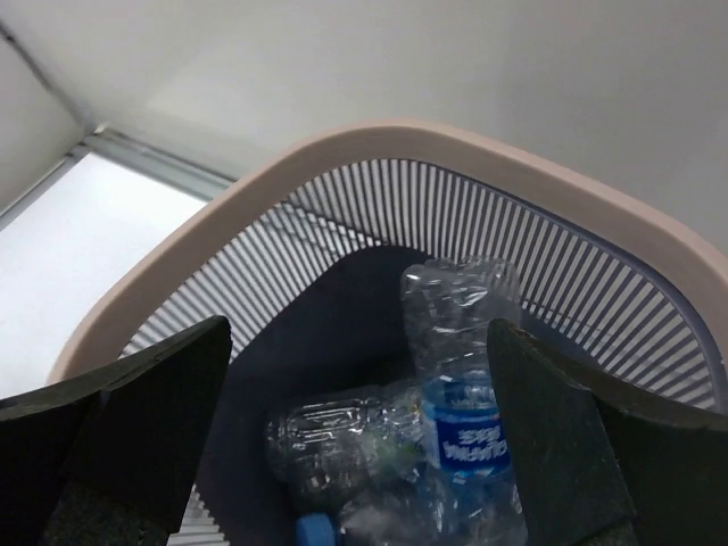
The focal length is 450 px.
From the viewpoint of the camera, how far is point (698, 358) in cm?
18.0

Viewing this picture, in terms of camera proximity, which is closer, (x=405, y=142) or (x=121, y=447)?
(x=121, y=447)

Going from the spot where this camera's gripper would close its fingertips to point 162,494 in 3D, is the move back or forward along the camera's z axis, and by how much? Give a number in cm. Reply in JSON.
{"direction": "back", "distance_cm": 4.6}

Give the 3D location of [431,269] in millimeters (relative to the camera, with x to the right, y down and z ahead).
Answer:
(35, 0, 277)

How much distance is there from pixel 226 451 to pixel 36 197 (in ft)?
2.20

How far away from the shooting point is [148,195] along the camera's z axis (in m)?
0.69

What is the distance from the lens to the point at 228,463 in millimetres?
291

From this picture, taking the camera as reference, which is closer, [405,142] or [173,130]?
[405,142]

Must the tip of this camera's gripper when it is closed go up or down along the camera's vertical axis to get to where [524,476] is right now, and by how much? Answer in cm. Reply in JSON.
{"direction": "down", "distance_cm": 3.3}

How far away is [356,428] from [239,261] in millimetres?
164

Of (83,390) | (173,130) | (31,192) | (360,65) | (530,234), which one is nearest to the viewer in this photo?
(83,390)

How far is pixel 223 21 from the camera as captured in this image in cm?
41.0

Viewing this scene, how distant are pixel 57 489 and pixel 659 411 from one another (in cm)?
9.7

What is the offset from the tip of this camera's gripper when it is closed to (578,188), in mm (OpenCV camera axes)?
(98, -56, 51)

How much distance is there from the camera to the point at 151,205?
0.68 meters

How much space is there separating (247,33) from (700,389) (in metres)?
0.43

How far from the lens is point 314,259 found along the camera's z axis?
1.013 feet

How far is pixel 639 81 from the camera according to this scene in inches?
10.16

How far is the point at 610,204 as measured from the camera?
193 millimetres

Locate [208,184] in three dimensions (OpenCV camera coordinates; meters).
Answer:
(-0.255, -0.131, 0.685)

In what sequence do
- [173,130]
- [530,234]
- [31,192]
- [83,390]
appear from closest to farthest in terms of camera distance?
[83,390] → [530,234] → [173,130] → [31,192]

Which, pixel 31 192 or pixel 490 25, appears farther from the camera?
pixel 31 192

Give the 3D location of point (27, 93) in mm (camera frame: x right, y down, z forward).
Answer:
(-571, -290, 728)

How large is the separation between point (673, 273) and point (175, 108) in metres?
0.62

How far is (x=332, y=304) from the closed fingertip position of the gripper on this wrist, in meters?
0.20

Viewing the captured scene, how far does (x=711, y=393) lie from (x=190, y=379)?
189 mm

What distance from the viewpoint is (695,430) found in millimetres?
54
